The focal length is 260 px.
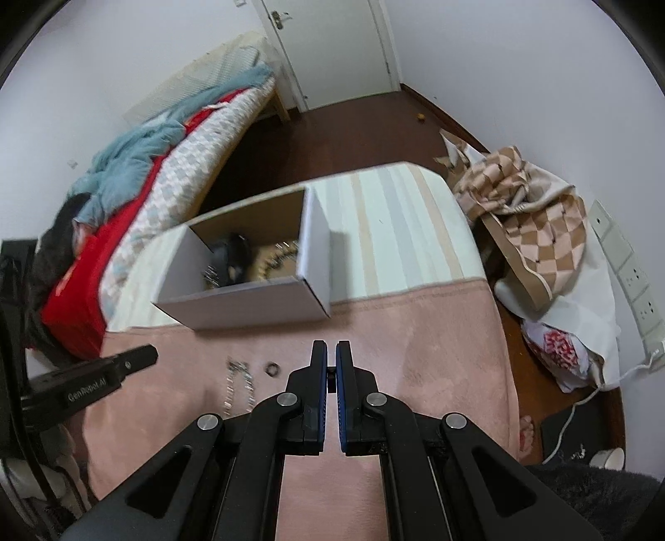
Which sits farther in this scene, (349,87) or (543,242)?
(349,87)

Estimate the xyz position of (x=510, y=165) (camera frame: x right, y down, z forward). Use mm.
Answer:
(452, -295, 477)

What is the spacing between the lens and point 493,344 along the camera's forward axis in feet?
0.591

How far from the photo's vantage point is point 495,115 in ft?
2.276

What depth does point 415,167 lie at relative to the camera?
0.317 metres

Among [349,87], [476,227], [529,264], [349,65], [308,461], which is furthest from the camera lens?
[349,87]

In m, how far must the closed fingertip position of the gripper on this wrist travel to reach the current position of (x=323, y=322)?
0.109

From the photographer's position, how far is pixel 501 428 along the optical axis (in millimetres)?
142

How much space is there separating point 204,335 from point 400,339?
216 millimetres

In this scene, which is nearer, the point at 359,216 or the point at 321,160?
the point at 359,216

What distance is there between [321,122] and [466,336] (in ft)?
6.243

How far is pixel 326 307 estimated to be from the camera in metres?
0.230

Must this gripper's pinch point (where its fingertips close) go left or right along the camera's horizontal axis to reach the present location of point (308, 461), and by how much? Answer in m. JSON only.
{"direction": "left", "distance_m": 0.019}

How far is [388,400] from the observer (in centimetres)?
7.2

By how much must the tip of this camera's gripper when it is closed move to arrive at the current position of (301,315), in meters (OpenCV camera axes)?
(-0.028, -0.006, 0.104)

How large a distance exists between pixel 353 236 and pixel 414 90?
6.447 feet

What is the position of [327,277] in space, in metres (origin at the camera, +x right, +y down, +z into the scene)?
(-0.004, -0.005, 0.252)

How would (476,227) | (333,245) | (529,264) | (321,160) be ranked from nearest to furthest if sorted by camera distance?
(333,245) → (529,264) → (476,227) → (321,160)

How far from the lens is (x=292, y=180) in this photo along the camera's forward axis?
1224 mm

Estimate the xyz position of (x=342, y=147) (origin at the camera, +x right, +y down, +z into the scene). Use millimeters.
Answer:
(63, -754, 1300)

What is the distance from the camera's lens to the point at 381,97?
1714mm

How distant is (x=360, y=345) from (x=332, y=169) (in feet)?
3.766

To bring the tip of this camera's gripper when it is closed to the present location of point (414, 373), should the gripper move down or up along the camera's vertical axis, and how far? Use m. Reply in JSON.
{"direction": "down", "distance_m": 0.037}

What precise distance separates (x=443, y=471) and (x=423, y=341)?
15.9cm

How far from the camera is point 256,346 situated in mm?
243

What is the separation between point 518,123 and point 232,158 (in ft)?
5.921

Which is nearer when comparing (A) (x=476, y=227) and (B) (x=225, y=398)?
(B) (x=225, y=398)
